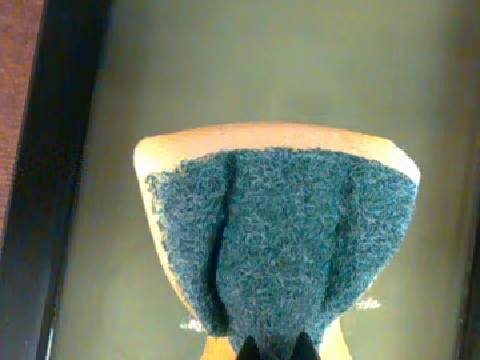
Measuring in pixels up from the bottom edge of the photo, is the sponge at pixel (279, 198) at a lesser height than the shallow pale liquid at pixel (348, 47)?
Answer: Yes.
If the image were cropped to keep only x < width / 2, would the shallow pale liquid at pixel (348, 47) be cut out?
Answer: Yes.
Which would a tape measure from the camera show a smaller reading for, the shallow pale liquid at pixel (348, 47) or the sponge at pixel (279, 198)?
Answer: The sponge.
To hold on to the shallow pale liquid at pixel (348, 47) with a single half-width crop, which side should I cut away, right or left?
Answer: Left.
